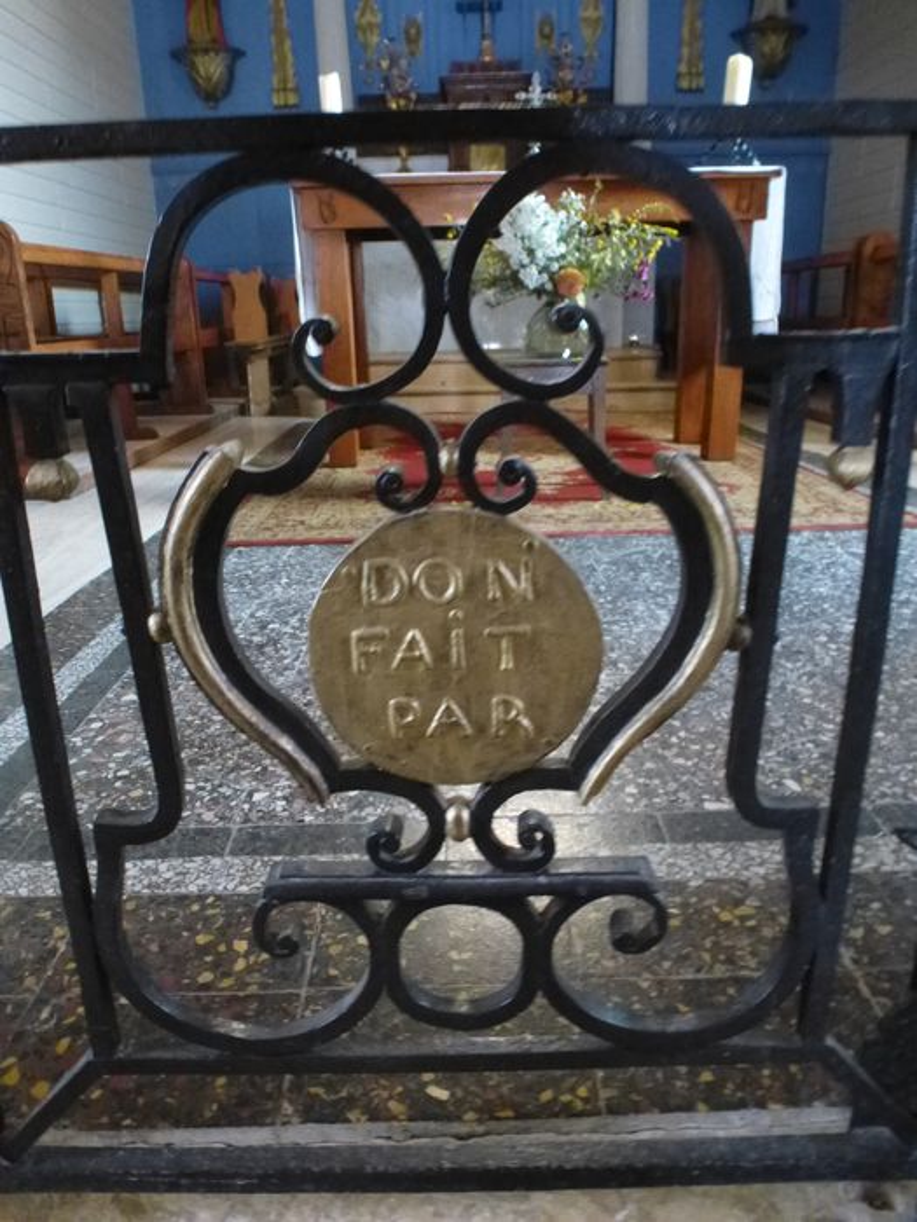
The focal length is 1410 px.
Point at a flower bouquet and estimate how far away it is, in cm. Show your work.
Pixel: (568, 260)
Opposite edges: (474, 285), (676, 231)
Apparent span = sqrt((676 - 474)^2 + (285 - 231)^2) = 209 px
Physical span ≈ 43.7 cm
Depth = focal length * physical span / apparent span = 1410 * 43.7 / 209 = 294.8 cm
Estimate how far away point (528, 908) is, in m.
1.221
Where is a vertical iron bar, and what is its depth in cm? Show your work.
Pixel: (765, 585)
Opposite edges: (744, 816), (800, 348)
Apparent span = sqrt((800 - 744)^2 + (816 - 348)^2) = 471 px
Physical span ≈ 38.3 cm
Depth = focal length * physical span / apparent span = 1410 * 38.3 / 471 = 114.7 cm
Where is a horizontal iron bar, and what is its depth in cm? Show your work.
Pixel: (463, 1057)
Opposite edges: (96, 1062), (825, 1051)
Apparent span = sqrt((825 - 96)^2 + (1062 - 1051)^2) = 729 px
Physical span ≈ 63.8 cm
Depth = focal length * physical span / apparent span = 1410 * 63.8 / 729 = 123.4 cm
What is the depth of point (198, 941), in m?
1.450
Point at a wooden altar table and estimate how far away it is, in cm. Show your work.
Pixel: (456, 203)
Opposite edges: (299, 245), (722, 311)
Apparent span = sqrt((722 - 299)^2 + (311 - 245)^2) = 428 px
Physical span ≈ 94.0 cm
Depth = focal length * physical span / apparent span = 1410 * 94.0 / 428 = 309.7 cm
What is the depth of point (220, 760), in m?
1.756
